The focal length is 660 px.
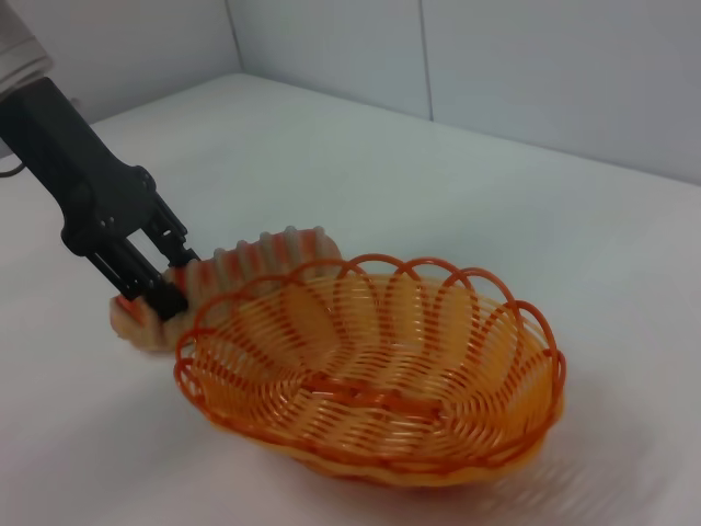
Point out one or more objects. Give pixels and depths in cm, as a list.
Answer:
- basket (372,373): 35.5 cm
- loaf (257,260): 42.4 cm
- pale wall (494,66): 57.2 cm

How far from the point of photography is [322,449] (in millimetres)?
269

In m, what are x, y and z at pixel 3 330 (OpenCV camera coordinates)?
(-0.252, 0.047, 0.476)

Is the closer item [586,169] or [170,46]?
[586,169]

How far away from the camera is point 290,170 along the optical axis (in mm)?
631

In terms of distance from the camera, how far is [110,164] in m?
0.366

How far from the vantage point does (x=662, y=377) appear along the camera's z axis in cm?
33.0

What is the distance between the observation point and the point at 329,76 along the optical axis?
0.791 m

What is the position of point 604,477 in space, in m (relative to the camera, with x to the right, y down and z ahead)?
(0.106, 0.092, 0.288)

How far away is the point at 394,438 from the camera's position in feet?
1.033

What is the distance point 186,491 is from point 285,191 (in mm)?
324

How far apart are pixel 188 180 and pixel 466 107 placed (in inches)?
10.90

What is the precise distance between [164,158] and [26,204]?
0.470 feet

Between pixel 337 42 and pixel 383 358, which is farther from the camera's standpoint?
pixel 337 42

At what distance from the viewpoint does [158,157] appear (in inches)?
28.59

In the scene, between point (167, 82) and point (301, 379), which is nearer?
point (301, 379)

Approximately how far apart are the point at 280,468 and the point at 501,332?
127 mm

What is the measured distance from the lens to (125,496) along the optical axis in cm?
32.6
